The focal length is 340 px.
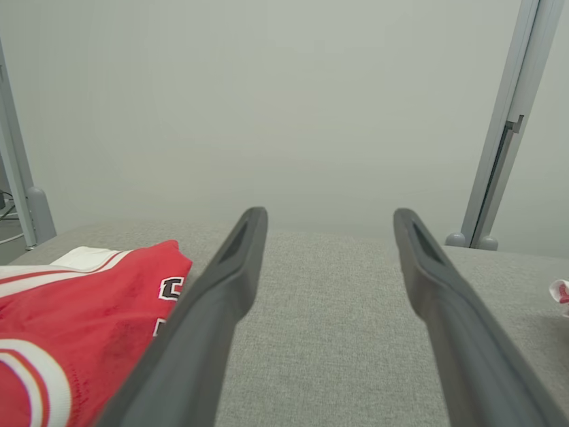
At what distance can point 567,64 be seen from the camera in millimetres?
490

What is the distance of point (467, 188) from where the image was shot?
62.4 cm

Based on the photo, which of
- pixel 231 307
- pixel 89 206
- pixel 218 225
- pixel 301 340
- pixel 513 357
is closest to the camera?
pixel 513 357

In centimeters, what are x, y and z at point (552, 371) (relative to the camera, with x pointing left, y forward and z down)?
(-20.2, 22.3, 12.2)

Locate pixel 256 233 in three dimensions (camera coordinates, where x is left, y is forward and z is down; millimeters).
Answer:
(7, 96, 6)

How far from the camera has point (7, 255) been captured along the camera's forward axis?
1018 mm

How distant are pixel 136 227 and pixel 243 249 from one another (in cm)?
41.3

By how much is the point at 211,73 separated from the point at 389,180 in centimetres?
40.0

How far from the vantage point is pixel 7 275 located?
0.893 feet

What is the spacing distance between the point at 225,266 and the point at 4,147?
956 mm

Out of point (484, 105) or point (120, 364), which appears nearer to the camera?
point (120, 364)

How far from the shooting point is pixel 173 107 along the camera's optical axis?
682mm

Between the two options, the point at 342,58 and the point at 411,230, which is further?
the point at 342,58

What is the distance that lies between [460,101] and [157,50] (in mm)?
570

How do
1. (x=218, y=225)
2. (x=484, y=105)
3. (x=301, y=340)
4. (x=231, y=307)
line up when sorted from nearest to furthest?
(x=231, y=307)
(x=301, y=340)
(x=218, y=225)
(x=484, y=105)

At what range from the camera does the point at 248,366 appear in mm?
248

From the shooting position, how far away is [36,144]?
0.79 meters

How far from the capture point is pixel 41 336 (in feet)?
0.75

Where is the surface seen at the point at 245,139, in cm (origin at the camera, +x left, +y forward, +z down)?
(7.6, 68.0, -14.7)

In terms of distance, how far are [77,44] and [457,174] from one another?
77.3cm

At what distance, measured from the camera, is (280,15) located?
0.57 meters

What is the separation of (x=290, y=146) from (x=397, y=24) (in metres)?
0.30
